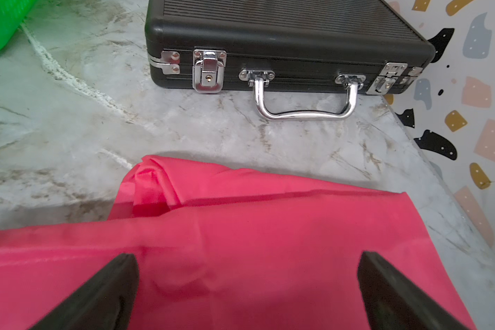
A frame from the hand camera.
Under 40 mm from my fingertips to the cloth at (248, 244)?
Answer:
yes
